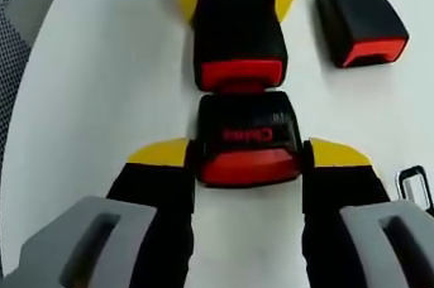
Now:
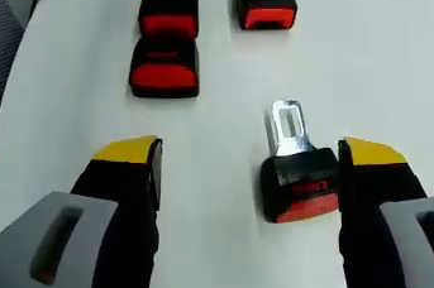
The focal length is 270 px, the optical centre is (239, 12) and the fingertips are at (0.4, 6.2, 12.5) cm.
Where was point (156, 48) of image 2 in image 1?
[234, 120]
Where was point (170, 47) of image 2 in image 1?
[251, 112]
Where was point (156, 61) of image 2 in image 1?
[239, 146]
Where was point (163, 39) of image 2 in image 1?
[235, 93]
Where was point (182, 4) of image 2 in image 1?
[253, 39]
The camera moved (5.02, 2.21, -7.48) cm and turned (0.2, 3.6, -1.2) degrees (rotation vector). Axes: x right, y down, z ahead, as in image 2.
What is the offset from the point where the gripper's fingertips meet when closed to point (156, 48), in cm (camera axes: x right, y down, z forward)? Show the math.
Match in image 1: (234, 120)
Lens distortion: small
Without the rotation = (234, 120) rotated by (-0.2, -3.6, 1.2) degrees = (215, 121)
Shift in y = 121 - 48 = 73 px
Pixels from centre = 121 - 12 = 109 px
Depth = (focal length · move down - pixels from centre · move ahead) / shift = (270 · 2.21 - 109 · (-7.48)) / 73 = (596.7 - (-815.32)) / 73 = 1412.02 / 73 = 19.3 cm
Right of the camera ≈ -6.2 cm
Down from the camera ≈ 2.7 cm
From the fingertips = (right, down, depth) - fingertips = (-6.2, 2.7, 19.3) - (0.4, 6.2, 12.5) = (-6.6, -3.5, 6.8) cm
Would closing now pinch that exact spot? no
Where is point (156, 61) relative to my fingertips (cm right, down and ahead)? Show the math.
Match in image 1: (239, 146)
Lens distortion: large, but it mostly cancels out here
Without the rotation = (239, 146) rotated by (-0.2, -3.6, 1.2) degrees = (219, 147)
Shift in y = 147 - 61 = 86 px
Pixels from centre = 147 - 12 = 135 px
Depth = (focal length · move down - pixels from centre · move ahead) / shift = (270 · 2.21 - 135 · (-7.48)) / 86 = (596.7 - (-1009.8)) / 86 = 1606.5 / 86 = 18.7 cm
Right of the camera ≈ -6.1 cm
Down from the camera ≈ 3.5 cm
From the fingertips = (right, down, depth) - fingertips = (-6.1, 3.5, 18.7) - (0.4, 6.2, 12.5) = (-6.5, -2.7, 6.2) cm
Would closing now pinch that exact spot? no
